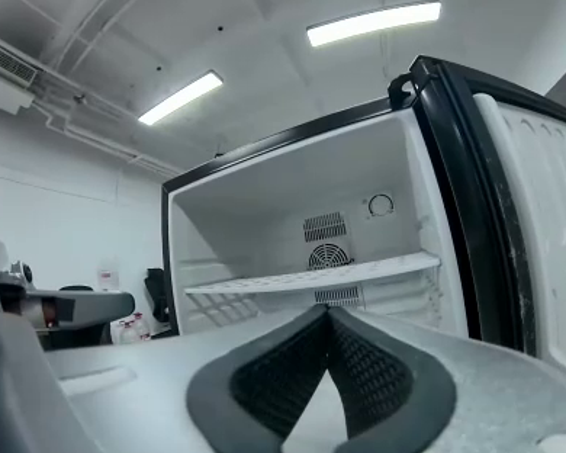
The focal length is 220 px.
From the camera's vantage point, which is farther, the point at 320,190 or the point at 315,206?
the point at 315,206

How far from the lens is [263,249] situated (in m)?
0.50

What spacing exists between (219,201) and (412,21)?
2156 millimetres

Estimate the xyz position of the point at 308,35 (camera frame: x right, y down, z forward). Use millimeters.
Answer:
(144, -1567, 1408)

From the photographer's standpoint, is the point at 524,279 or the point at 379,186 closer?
the point at 524,279

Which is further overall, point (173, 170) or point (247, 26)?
point (173, 170)

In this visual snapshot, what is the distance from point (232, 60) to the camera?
95.50 inches

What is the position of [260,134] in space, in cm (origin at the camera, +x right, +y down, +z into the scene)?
(-49.8, -184.4, 422.1)

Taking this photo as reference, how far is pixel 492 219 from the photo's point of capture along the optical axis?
0.353 feet

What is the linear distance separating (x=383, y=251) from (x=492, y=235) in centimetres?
26.7

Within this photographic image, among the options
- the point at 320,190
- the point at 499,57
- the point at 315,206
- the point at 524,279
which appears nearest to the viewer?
the point at 524,279

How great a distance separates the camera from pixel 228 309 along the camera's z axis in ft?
1.34

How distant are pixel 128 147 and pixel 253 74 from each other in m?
2.17

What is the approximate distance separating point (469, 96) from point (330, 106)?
4.02 m

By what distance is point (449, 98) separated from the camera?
0.12 meters

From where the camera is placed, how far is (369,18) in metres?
1.19

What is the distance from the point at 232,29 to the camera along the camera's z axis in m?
1.98

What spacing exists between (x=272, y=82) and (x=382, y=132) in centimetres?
338.5

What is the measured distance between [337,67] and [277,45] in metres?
0.94

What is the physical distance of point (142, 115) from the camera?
7.401 feet

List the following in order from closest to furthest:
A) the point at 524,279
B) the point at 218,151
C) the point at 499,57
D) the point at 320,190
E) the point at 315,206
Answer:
the point at 524,279 → the point at 320,190 → the point at 315,206 → the point at 499,57 → the point at 218,151

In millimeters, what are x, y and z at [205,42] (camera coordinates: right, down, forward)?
(-1044, -2149, 2107)

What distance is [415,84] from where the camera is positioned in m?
0.15
